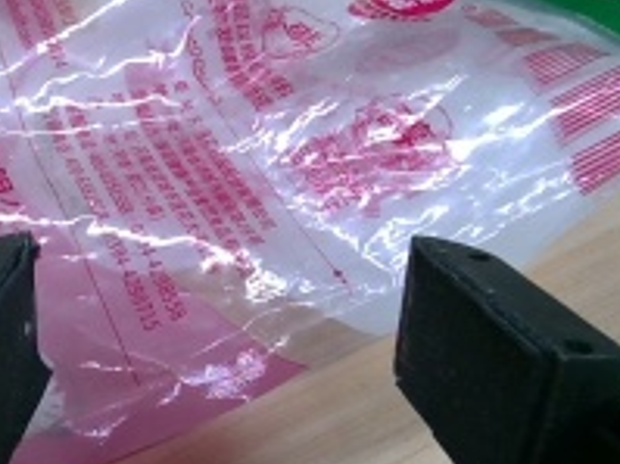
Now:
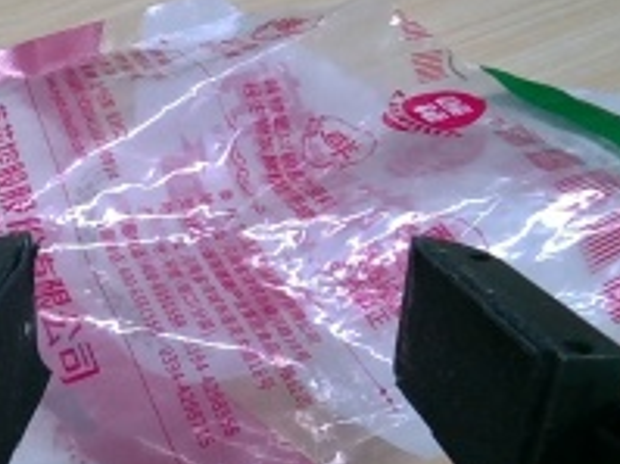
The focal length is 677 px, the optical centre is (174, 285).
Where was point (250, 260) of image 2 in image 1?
[205, 150]
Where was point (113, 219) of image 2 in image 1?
[61, 108]
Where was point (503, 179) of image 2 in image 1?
[472, 61]
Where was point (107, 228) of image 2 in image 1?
[54, 119]
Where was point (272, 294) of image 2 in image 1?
[226, 183]
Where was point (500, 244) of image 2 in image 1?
[467, 124]
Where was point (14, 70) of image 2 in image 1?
out of view
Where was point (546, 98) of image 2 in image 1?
out of view
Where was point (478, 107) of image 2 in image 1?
out of view
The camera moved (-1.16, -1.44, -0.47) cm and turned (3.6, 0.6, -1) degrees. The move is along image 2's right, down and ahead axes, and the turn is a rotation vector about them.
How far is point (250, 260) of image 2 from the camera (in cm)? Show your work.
In image 1: (205, 150)
Lens distortion: small
With the camera's turn undone = (205, 150) rotated by (-3.6, -0.6, 1) degrees = (200, 194)
Shift in y = 194 - 260 = -66 px
Pixels from centre = 194 - 285 = -91 px
Depth = (focal length × move down - pixels from centre × move ahead) / shift = (677 × (-1.44) - (-91) × (-0.47)) / (-66) = (-974.88 - 42.77) / (-66) = -1017.65 / (-66) = 15.4 cm
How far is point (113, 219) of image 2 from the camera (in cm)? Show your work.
In image 1: (61, 108)
Lens distortion: small
With the camera's turn undone = (61, 108) rotated by (-3.6, -0.6, 1) degrees = (58, 151)
Shift in y = 151 - 219 = -68 px
Pixels from centre = 151 - 285 = -134 px
Depth = (focal length × move down - pixels from centre × move ahead) / shift = (677 × (-1.44) - (-134) × (-0.47)) / (-68) = (-974.88 - 62.98) / (-68) = -1037.86 / (-68) = 15.3 cm
